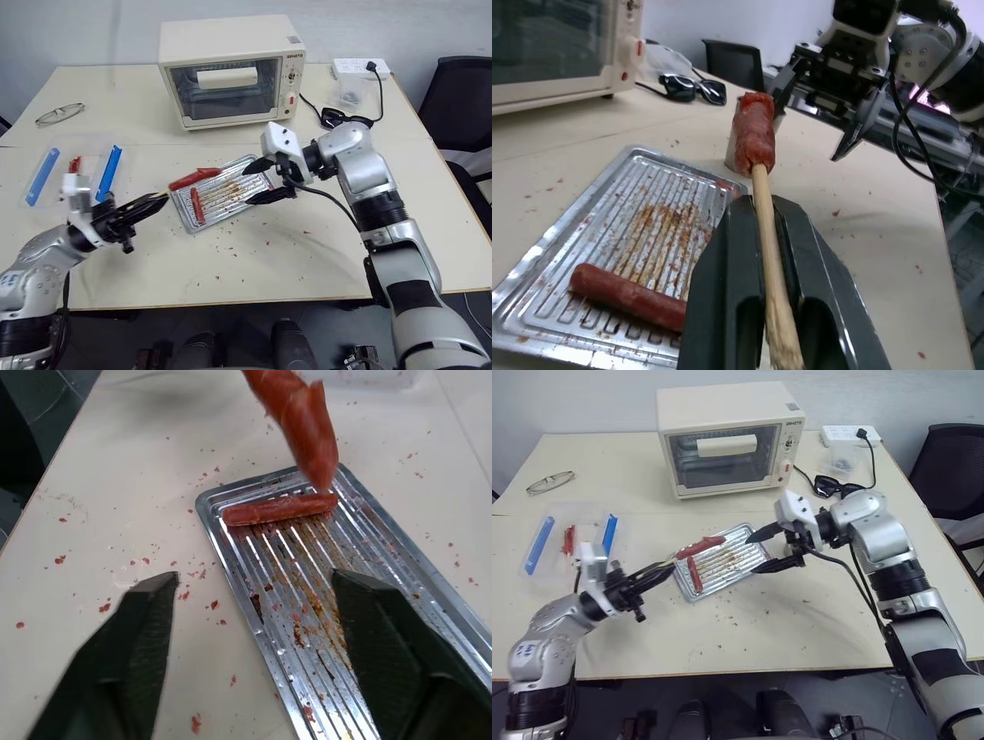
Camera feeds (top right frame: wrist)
Tell me the distance between the skewer at <770, 262> and the sausage at <753, 132>. No need to be exact.
0.07 meters
Range to the skewer at <770, 262>? No need to be exact.
0.07 meters
Pixel <557, 308> is further than the sausage at <753, 132> by how much? No need to be exact.
0.04 meters
How much further away from here is pixel <708, 195> than pixel <809, 254>? No need to be exact.
0.25 meters
Less than 0.6 meters between the lens and pixel <954, 296>?
yes
Give me the depth of pixel <697, 222>. No need to be exact.
0.28 meters
Pixel <636, 179> closer than 0.6 meters to the lens?
yes
How far does the camera sit from pixel <906, 77>? No need to be exact.
0.29 meters
